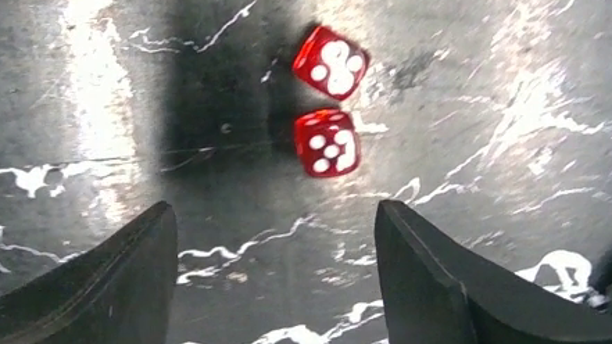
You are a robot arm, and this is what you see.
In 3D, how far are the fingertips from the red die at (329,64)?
~5 centimetres
